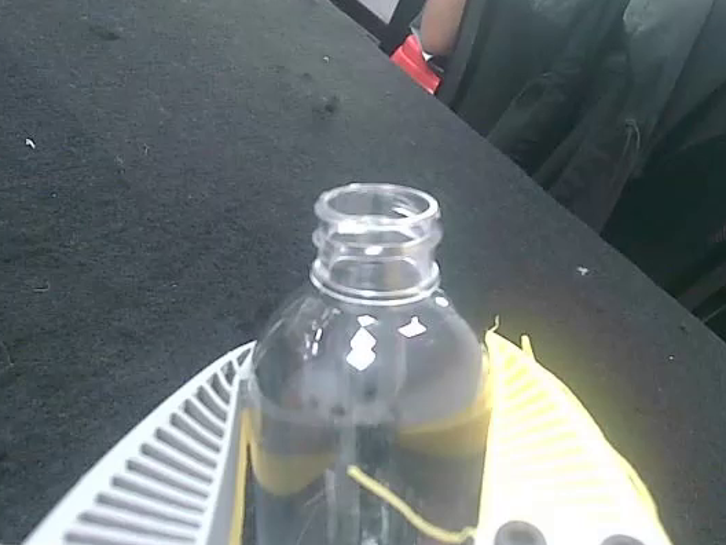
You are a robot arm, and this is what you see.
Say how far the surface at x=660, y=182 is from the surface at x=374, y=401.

559 mm.

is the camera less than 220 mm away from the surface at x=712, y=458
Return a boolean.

False

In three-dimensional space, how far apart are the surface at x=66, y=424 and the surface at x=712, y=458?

306 mm.

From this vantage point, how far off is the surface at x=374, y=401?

101 mm.

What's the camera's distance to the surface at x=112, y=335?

235 mm.

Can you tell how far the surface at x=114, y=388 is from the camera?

221 mm.

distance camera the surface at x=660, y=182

578 mm.

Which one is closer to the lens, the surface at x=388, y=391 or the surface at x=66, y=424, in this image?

The surface at x=388, y=391.

